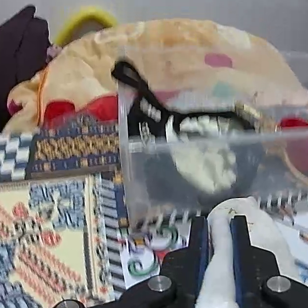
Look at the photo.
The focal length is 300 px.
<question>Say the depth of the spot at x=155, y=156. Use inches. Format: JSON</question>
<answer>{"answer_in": 7.0}</answer>
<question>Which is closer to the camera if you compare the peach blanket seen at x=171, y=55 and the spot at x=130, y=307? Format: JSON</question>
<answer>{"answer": "spot at x=130, y=307"}</answer>
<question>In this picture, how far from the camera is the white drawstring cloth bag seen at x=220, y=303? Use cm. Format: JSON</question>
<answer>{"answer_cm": 6.8}</answer>
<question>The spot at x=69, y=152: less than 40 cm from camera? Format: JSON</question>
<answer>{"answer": true}</answer>
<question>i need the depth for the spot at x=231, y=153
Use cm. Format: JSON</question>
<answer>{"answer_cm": 18.5}</answer>
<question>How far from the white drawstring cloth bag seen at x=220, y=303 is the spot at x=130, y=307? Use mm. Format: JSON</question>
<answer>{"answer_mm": 24}</answer>
